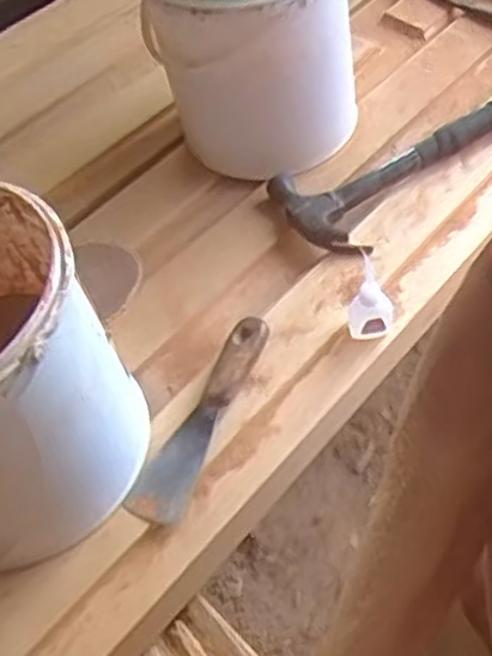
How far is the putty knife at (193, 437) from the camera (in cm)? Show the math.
Edge pixels: (261, 319), (145, 521)
Real span across the view ≈ 17.3 cm
Apparent span = sqrt((261 - 145)^2 + (521 - 319)^2) = 233 px
Focal length ≈ 790 px
Distance = focal length * real span / apparent span = 790 * 17.3 / 233 = 58.7 cm
